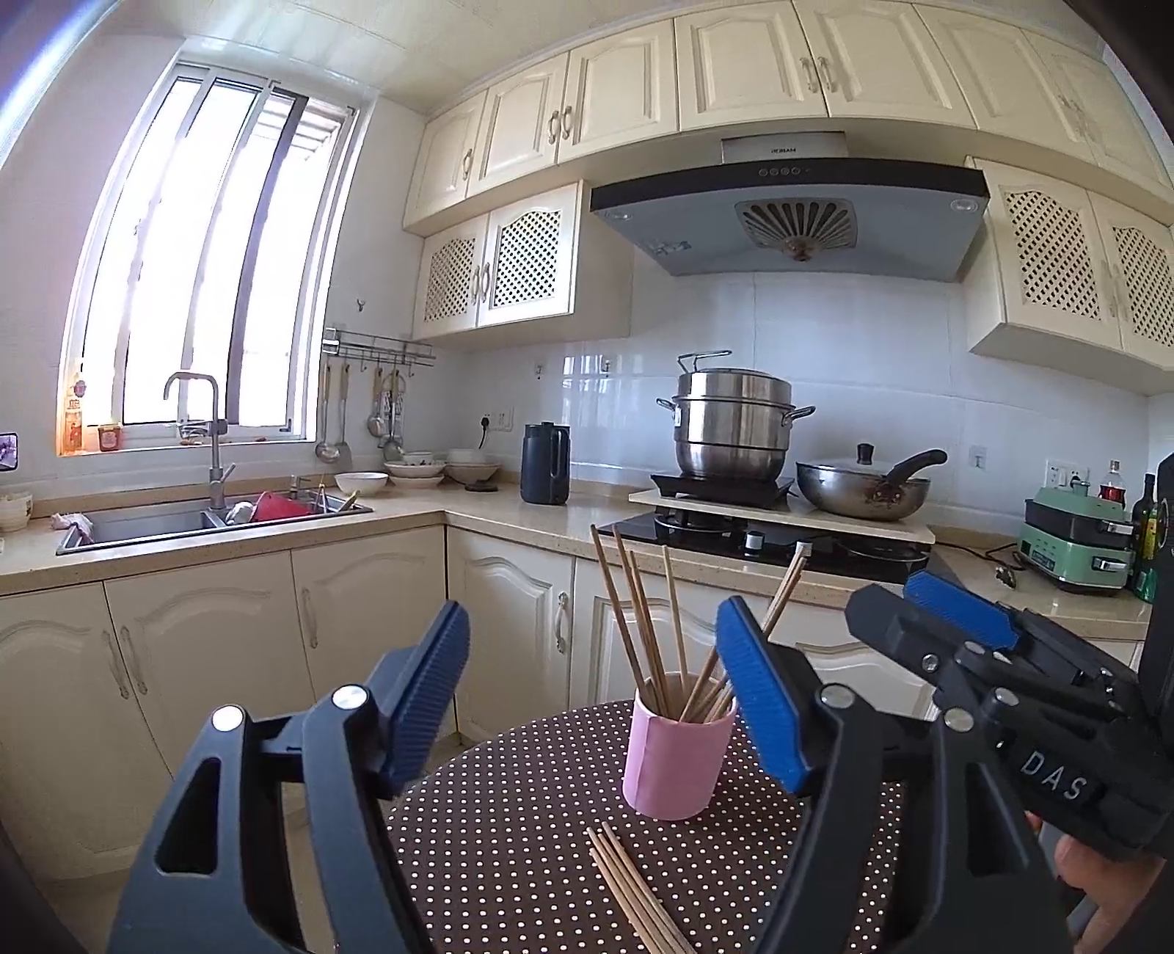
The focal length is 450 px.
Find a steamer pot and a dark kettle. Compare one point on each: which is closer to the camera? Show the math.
Steamer pot: at (734, 426), depth ≈ 90.2 cm
Dark kettle: at (545, 463), depth ≈ 124.5 cm
Compare the depths: 90.2 < 124.5
Closer: steamer pot
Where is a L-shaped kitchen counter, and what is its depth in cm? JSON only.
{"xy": [478, 518], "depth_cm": 103.1}
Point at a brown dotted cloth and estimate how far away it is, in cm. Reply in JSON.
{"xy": [514, 808], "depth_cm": 30.1}
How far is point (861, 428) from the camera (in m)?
1.063
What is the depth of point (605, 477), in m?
1.530
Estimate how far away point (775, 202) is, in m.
0.800
